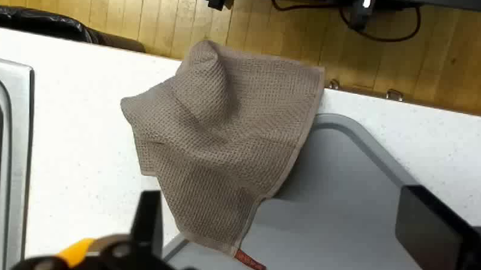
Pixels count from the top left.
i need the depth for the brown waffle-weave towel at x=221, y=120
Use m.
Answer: About 0.534 m
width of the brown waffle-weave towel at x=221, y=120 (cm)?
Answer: About 21.9 cm
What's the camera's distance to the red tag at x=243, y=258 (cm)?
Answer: About 59.6 cm
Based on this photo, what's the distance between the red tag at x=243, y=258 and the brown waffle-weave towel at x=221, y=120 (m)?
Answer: About 0.196 m
